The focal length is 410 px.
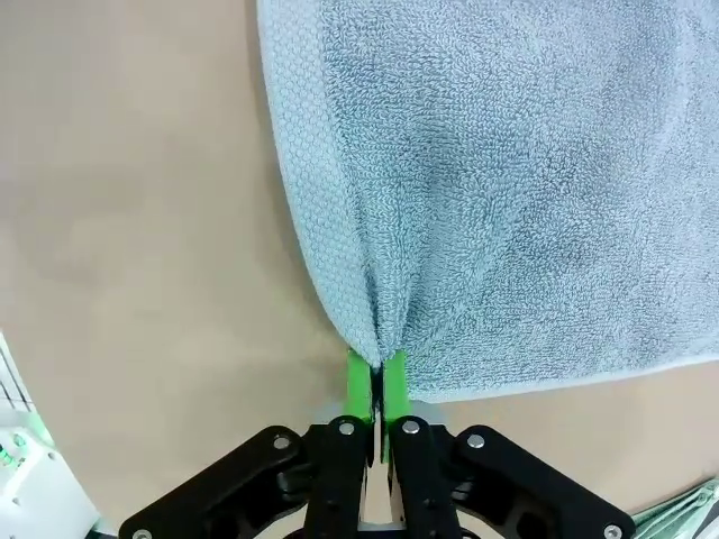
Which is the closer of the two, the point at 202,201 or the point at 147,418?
the point at 202,201

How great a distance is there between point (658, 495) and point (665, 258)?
24.8 centimetres

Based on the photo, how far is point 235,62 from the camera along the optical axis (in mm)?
109

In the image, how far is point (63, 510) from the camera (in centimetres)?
30.5

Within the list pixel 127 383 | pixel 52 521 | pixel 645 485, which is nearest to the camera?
pixel 127 383

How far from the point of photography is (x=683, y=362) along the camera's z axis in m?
0.17

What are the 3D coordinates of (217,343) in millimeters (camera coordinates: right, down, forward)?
(-56, 25, 149)

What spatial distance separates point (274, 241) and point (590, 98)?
0.12 metres

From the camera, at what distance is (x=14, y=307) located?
0.14 m

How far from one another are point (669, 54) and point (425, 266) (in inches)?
5.05

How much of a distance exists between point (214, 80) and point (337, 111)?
0.04 m

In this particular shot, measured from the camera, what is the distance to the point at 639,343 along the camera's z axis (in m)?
0.15

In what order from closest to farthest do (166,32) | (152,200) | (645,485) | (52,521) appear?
(166,32) → (152,200) → (645,485) → (52,521)

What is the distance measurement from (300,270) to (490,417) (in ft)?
0.36

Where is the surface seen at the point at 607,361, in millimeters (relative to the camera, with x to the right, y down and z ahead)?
(109, 36, 155)

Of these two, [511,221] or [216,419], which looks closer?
[511,221]

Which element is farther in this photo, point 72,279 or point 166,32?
point 72,279

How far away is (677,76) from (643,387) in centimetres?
15.7

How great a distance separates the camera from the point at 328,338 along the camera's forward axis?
15.1cm

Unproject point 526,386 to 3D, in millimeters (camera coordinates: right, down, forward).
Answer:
(69, 45, 157)

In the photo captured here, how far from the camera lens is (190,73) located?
0.11m

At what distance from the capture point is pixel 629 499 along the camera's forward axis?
23.1 cm

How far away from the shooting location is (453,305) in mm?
138
